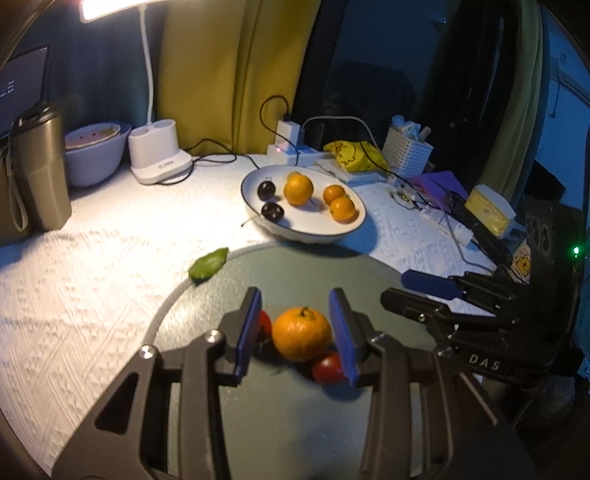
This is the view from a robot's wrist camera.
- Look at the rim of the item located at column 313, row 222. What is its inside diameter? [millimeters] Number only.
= 172
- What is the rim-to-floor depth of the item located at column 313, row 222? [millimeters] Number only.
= 23
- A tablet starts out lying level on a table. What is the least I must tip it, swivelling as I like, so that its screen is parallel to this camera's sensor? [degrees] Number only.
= 50
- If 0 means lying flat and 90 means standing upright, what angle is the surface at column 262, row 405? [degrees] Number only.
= 0
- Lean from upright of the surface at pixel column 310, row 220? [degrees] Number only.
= 87
